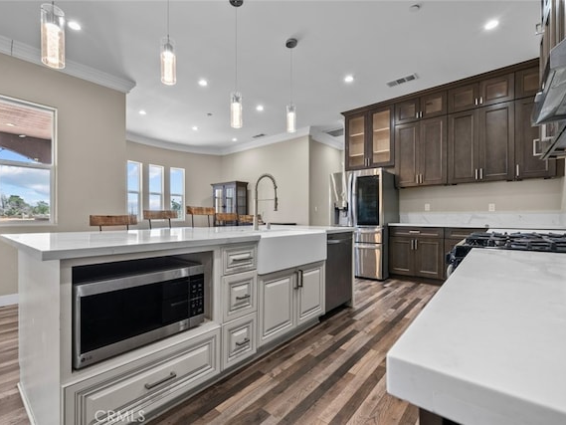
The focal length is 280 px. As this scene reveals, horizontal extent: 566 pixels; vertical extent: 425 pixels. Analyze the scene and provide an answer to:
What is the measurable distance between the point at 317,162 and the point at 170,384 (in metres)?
5.97

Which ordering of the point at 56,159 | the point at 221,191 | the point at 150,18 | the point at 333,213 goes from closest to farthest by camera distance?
the point at 150,18
the point at 56,159
the point at 333,213
the point at 221,191

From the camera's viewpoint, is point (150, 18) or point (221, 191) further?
point (221, 191)

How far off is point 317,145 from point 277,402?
5.97 meters

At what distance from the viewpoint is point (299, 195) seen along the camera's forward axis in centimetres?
661

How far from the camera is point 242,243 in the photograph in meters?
1.81

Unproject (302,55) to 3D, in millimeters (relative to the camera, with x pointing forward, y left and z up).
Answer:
(3575, -247, 2002)

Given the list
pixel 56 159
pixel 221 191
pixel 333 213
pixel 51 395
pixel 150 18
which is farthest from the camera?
pixel 221 191

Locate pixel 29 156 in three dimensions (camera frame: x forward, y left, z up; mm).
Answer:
(3359, 3148, 691)

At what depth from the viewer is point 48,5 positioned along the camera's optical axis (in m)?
1.55

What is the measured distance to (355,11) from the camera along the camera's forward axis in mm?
2822

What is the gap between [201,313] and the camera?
63.2 inches

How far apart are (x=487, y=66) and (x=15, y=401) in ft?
18.5

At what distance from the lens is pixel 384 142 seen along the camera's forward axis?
191 inches

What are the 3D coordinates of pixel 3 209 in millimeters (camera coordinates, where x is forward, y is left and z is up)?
(3162, 3275, 35)

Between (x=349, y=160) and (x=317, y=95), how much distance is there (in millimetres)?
1303

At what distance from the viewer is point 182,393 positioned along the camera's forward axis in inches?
57.4

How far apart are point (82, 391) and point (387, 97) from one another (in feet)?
16.8

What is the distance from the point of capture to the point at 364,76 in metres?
4.06

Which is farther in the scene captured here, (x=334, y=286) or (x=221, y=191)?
(x=221, y=191)

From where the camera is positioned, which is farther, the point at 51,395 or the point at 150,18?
the point at 150,18

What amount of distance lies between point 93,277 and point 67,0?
2827 mm

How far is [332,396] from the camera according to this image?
1.64m
